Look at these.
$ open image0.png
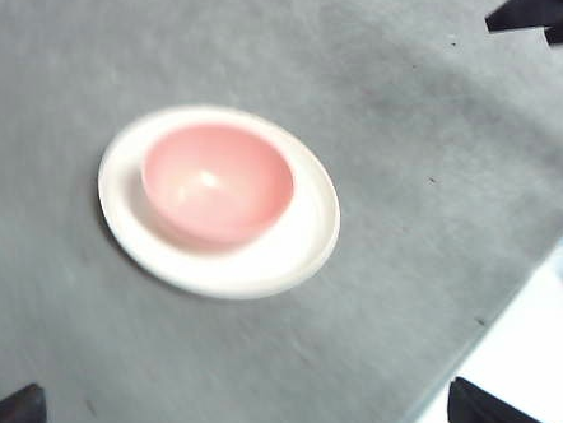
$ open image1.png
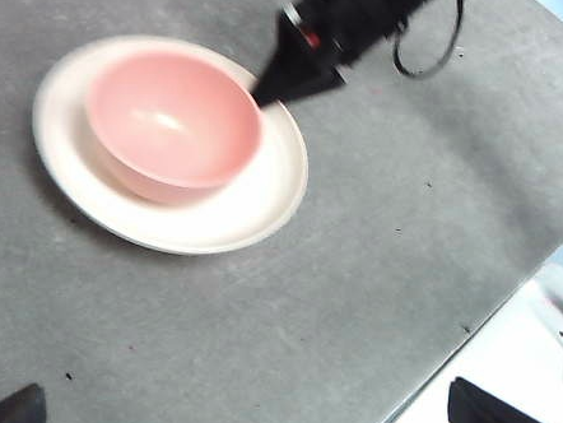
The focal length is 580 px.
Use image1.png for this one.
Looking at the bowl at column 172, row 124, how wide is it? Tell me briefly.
I'd put it at 127 millimetres.

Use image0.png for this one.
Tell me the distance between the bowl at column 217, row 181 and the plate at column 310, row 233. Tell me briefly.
It comes to 94 millimetres.

